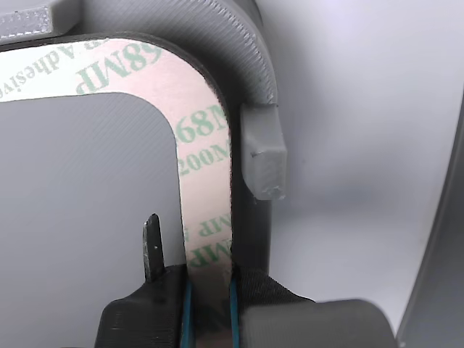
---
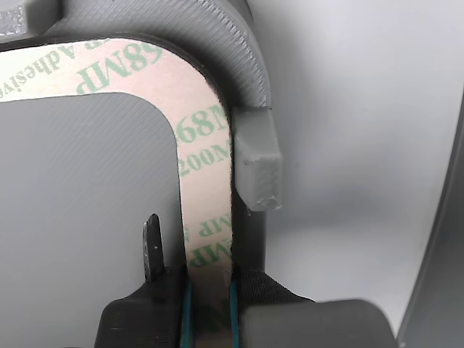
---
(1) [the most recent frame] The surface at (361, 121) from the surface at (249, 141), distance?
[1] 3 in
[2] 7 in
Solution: [1] 3 in
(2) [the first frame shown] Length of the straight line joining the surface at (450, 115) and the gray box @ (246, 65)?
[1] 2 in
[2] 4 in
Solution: [2] 4 in
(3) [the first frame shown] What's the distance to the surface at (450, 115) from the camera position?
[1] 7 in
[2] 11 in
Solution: [1] 7 in
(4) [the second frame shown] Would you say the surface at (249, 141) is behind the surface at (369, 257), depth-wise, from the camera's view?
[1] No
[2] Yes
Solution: [1] No
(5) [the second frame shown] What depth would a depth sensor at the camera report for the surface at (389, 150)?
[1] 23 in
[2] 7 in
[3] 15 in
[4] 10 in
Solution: [2] 7 in
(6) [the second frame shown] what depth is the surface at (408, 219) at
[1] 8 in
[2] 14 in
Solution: [1] 8 in
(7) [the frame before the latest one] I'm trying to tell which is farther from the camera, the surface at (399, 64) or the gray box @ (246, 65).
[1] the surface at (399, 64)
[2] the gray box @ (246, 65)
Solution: [1] the surface at (399, 64)
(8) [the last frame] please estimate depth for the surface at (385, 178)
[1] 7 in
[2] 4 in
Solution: [1] 7 in
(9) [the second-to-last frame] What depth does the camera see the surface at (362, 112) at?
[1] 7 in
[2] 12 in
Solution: [1] 7 in
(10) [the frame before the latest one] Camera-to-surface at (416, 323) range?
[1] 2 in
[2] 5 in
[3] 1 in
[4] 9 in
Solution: [4] 9 in
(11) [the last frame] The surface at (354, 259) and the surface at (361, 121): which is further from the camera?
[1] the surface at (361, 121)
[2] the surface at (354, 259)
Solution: [2] the surface at (354, 259)
